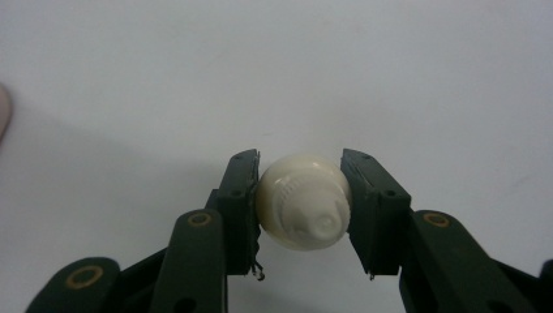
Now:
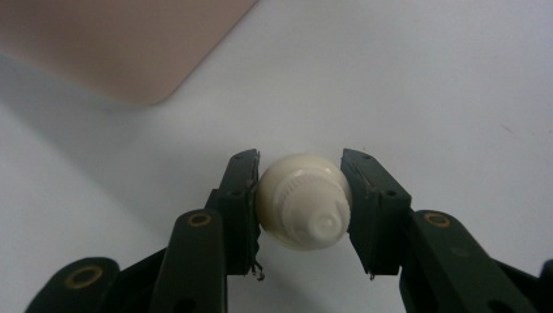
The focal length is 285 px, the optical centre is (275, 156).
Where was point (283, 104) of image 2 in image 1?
[32, 277]
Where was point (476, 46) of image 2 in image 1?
[190, 161]
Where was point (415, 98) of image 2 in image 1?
[150, 228]
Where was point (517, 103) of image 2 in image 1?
hidden
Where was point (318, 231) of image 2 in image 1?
moved
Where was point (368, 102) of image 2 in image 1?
[109, 246]
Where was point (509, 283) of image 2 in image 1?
on the gripper
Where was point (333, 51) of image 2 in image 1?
[63, 212]
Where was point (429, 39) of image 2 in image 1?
[147, 170]
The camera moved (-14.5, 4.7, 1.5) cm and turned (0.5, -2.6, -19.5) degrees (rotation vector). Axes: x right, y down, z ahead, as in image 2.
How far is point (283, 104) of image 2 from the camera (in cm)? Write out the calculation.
Same point in image 1: (32, 277)
Lens distortion: small
Without the rotation = (32, 277) rotated by (-0.5, 2.6, 19.5) degrees = (27, 192)
Disparity in x = 27 - 283 = -256 px
Pixels from centre = 27 - 275 = -248 px
Depth = (focal length * move right - pixels from centre * move ahead) / disparity = (285 * (-14.5) - (-248) * 1.5) / (-256) = (-4132.5 - (-372)) / (-256) = -3760.5 / (-256) = 14.7 cm
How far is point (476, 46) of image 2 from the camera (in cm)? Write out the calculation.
Same point in image 1: (190, 161)
Lens distortion: small
Without the rotation = (190, 161) rotated by (-0.5, 2.6, 19.5) degrees = (206, 137)
Disparity in x = 206 - 476 = -270 px
Pixels from centre = 206 - 275 = -69 px
Depth = (focal length * move right - pixels from centre * move ahead) / disparity = (285 * (-14.5) - (-69) * 1.5) / (-270) = (-4132.5 - (-103.5)) / (-270) = -4029 / (-270) = 14.9 cm
